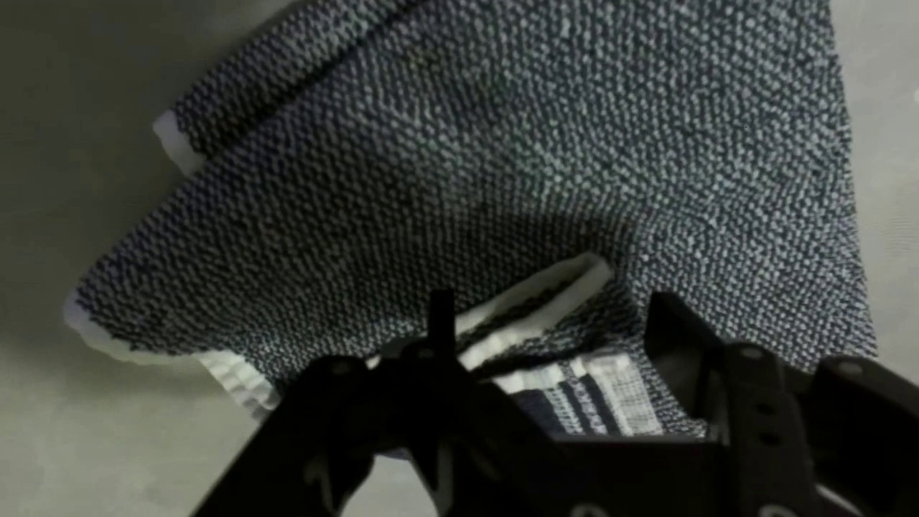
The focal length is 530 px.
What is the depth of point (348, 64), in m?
0.148
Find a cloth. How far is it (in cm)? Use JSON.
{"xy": [461, 144], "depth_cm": 15.0}
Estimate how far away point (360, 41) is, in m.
0.151
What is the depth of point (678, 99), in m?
0.153
